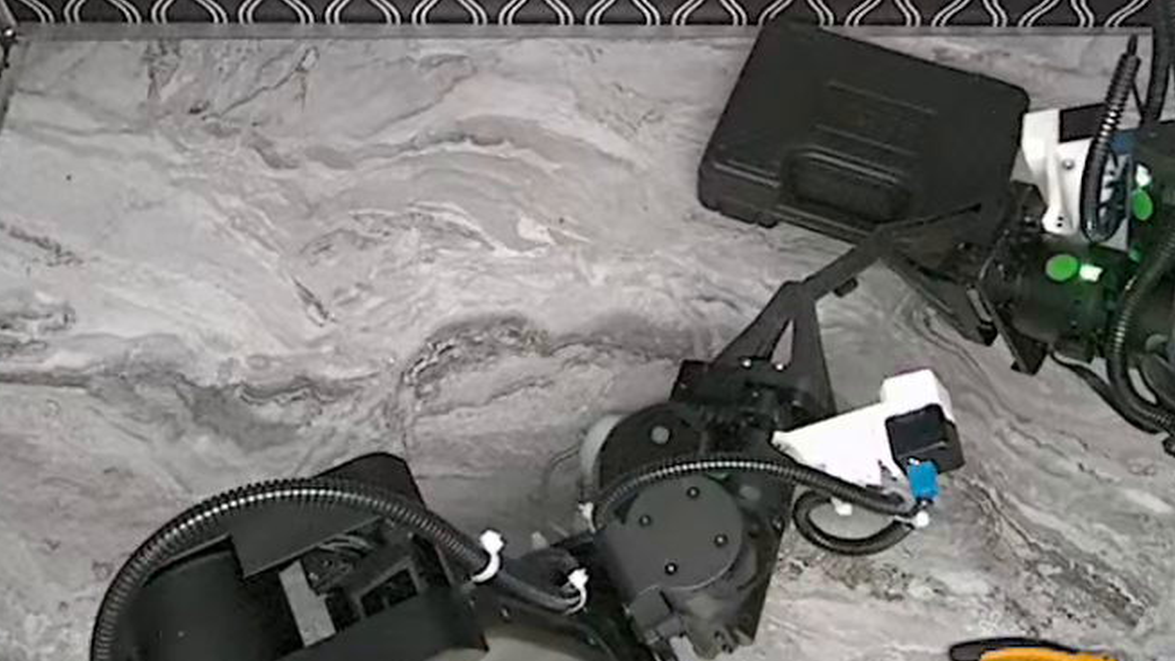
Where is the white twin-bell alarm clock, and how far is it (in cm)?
(690, 546), 63.5 cm
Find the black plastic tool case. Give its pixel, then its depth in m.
(820, 132), 1.090 m
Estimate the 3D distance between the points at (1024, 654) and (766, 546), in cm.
26.7
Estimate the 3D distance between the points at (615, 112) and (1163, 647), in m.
0.584
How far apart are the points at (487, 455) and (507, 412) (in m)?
0.037
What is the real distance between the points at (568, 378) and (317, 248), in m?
0.235
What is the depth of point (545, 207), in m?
1.111
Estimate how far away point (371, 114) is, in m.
1.171
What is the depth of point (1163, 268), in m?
0.624
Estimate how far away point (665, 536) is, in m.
0.639
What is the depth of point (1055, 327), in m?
0.682
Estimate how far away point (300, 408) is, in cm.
99.1
